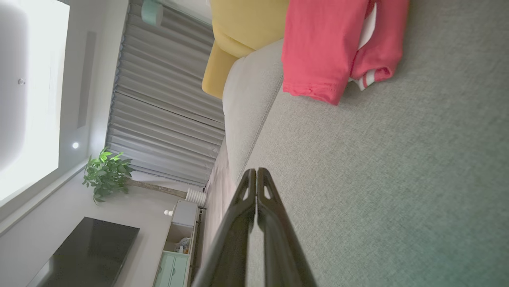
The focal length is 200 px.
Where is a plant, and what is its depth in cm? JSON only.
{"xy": [105, 171], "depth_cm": 291.4}
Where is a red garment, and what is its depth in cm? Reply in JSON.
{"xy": [325, 44], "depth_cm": 18.8}
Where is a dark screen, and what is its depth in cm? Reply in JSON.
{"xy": [87, 246], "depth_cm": 220.3}
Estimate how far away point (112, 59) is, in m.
3.02
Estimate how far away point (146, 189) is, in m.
3.51
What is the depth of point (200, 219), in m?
3.41
